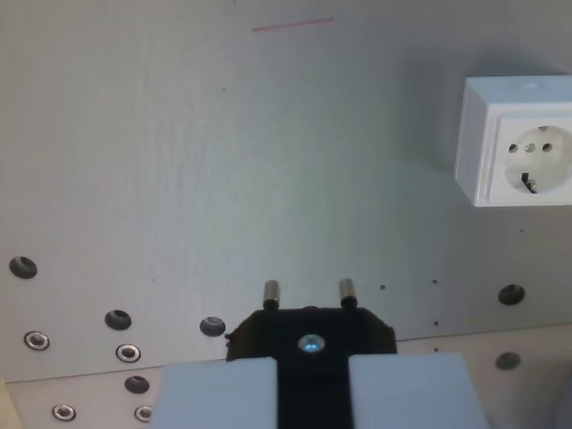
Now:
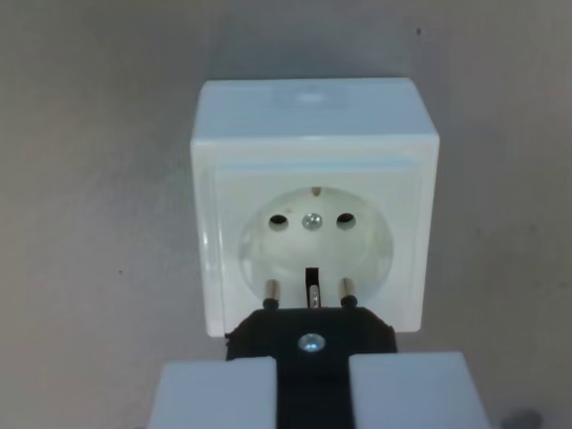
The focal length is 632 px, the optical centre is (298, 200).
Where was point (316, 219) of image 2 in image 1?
[531, 147]
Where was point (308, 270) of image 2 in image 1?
[523, 174]
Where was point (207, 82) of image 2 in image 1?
[467, 78]
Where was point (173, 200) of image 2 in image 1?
[435, 144]
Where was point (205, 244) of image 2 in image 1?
[486, 156]
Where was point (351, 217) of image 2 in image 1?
[549, 145]
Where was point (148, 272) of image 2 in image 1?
[413, 186]
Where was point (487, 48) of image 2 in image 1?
out of view
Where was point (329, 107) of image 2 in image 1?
[541, 89]
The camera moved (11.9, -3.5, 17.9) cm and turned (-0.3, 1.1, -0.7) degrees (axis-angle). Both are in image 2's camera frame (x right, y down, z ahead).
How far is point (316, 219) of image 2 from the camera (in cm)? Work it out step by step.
Match in image 1: (531, 147)
Lens distortion: small
Corrected for the turn = (531, 147) rotated by (0.3, -1.1, 0.7) degrees = (518, 147)
Disparity in x = 518 − 316 = 202 px
Pixels from centre = 518 − 298 = 220 px
Depth = (focal length × move right − pixels from centre × move ahead) ÷ disparity = (632 × 11.9 − 220 × 17.9) ÷ 202 = (7520.8 − 3938) ÷ 202 = 3582.8 ÷ 202 = 17.7 cm
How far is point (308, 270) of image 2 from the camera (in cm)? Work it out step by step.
Match in image 1: (523, 174)
Lens distortion: small
Corrected for the turn = (523, 174) rotated by (0.3, -1.1, 0.7) degrees = (510, 174)
Disparity in x = 510 − 308 = 202 px
Pixels from centre = 510 − 298 = 212 px
Depth = (focal length × move right − pixels from centre × move ahead) ÷ disparity = (632 × 11.9 − 212 × 17.9) ÷ 202 = (7520.8 − 3794.8) ÷ 202 = 3726 ÷ 202 = 18.4 cm
